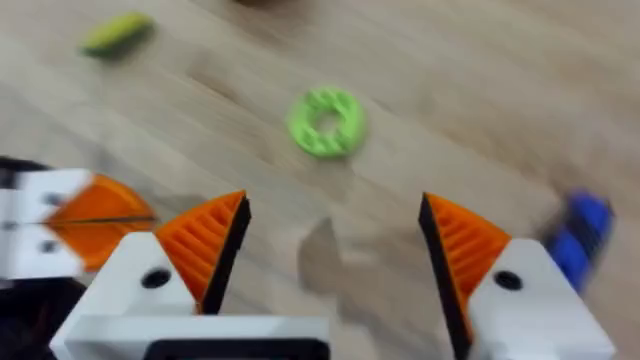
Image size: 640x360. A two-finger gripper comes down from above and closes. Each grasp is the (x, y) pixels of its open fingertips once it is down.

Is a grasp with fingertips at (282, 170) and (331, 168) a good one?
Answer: No

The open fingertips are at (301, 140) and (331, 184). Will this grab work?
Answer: No

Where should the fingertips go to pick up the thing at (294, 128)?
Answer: [[328, 124], [370, 115]]

